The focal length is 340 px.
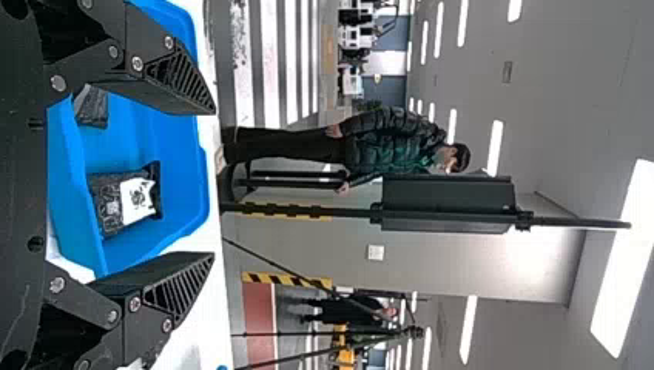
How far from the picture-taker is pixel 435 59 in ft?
23.17

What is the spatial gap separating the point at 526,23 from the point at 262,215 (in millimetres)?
3550

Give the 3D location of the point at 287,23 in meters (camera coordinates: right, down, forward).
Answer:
(-0.487, -1.966, 4.079)

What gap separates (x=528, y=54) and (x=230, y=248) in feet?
12.04

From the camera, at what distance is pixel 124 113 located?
0.48 metres

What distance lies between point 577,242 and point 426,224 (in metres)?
1.46

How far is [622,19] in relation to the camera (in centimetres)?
232.1

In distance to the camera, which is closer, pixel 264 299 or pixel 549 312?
pixel 549 312

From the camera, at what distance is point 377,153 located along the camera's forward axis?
2392 millimetres

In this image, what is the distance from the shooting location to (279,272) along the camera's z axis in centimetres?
291.1

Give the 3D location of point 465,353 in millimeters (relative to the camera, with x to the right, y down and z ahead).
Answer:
(2061, 2554, 4962)

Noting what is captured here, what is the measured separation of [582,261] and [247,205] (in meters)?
2.52

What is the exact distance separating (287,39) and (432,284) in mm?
3257

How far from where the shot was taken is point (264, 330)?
12.094 feet

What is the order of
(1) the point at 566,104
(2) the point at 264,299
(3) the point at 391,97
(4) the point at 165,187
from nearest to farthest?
(4) the point at 165,187
(1) the point at 566,104
(2) the point at 264,299
(3) the point at 391,97

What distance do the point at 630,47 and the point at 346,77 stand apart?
18.234 ft

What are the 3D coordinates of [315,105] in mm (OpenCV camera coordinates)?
(-221, -1449, 6182)

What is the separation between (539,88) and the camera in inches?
131.77

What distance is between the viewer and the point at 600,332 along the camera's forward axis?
7.286 ft

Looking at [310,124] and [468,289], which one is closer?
[468,289]

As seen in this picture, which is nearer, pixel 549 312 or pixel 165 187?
pixel 165 187

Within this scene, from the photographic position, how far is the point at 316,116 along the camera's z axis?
6479 mm

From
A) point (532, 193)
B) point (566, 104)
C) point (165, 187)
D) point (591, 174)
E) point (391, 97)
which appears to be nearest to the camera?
point (165, 187)
